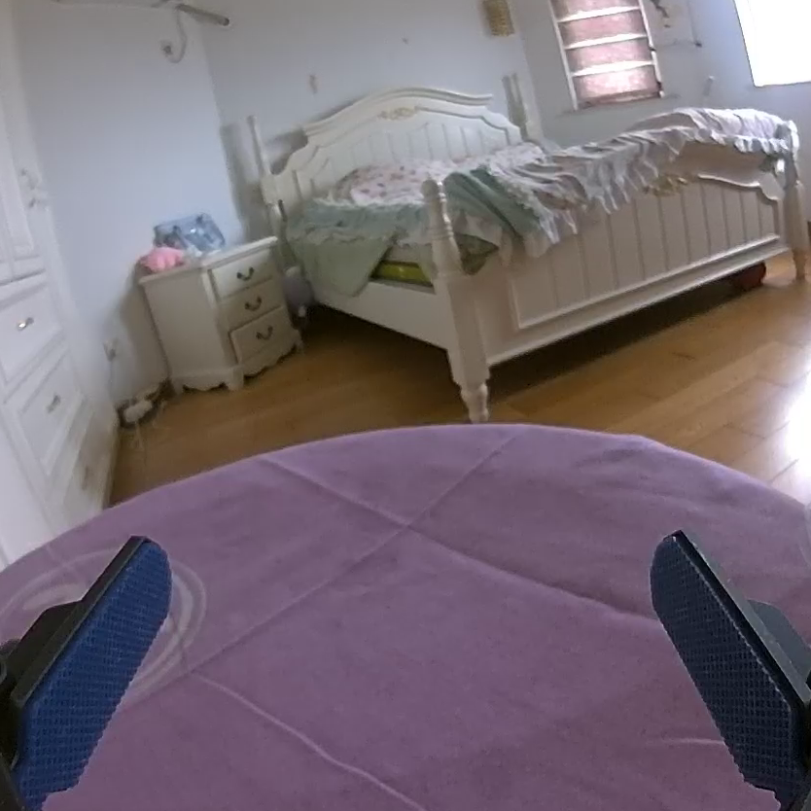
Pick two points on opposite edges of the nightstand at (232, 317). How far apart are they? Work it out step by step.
Physical size ~ 64.6 cm
Endpoints: (161, 341), (284, 301)
Apparent size = sqrt((284 - 161)**2 + (341 - 301)**2) = 129 px
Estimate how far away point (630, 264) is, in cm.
191.3
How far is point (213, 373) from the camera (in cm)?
272.7
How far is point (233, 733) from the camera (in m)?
0.214
